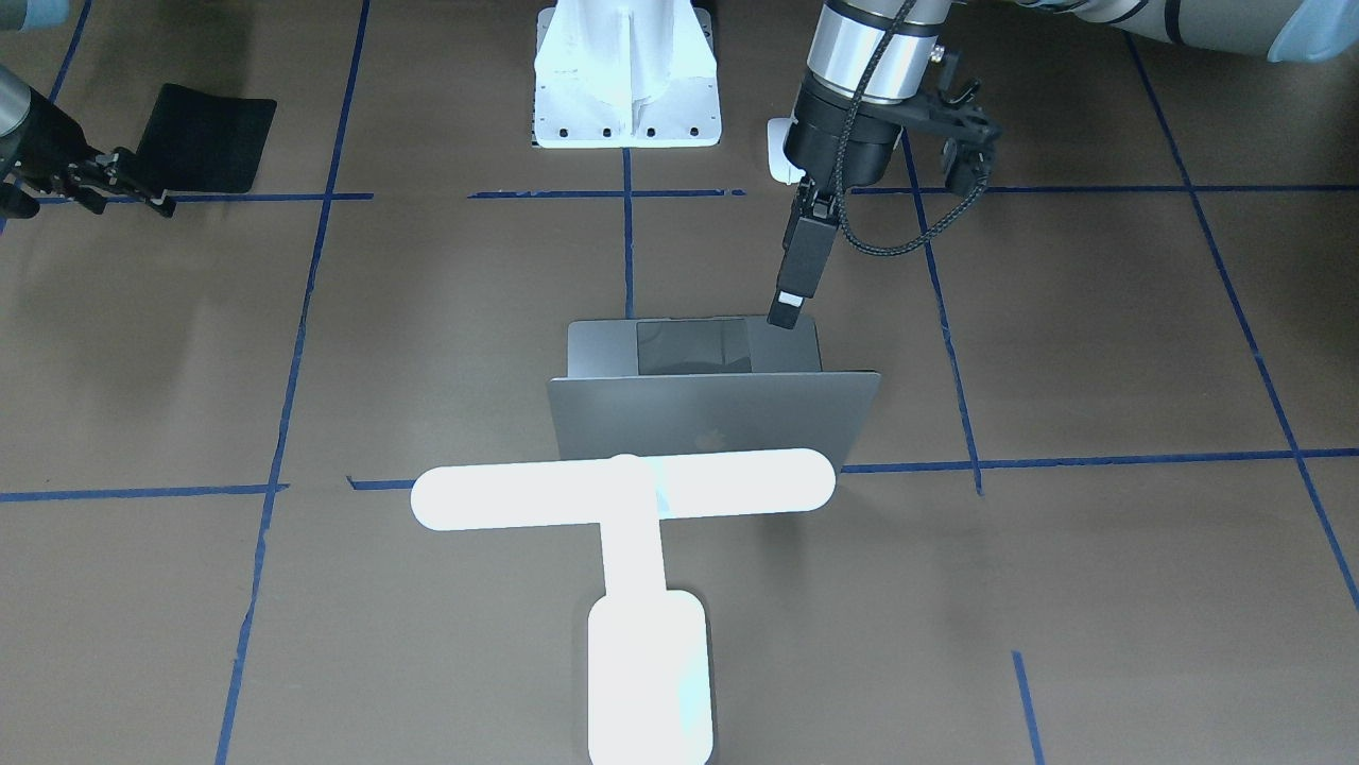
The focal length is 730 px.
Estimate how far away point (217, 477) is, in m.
0.815
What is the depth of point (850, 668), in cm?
75.7
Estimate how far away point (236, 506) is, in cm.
80.5
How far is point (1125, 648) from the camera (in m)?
0.780
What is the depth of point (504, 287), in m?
0.930
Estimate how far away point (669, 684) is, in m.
0.427
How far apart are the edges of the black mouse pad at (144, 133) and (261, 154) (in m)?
0.148
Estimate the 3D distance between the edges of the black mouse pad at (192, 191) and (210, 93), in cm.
16.1
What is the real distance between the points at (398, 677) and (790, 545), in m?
0.430
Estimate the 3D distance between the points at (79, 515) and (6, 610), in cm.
10.7
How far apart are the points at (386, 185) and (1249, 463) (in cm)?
114.0
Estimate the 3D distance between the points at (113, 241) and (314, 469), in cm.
43.1
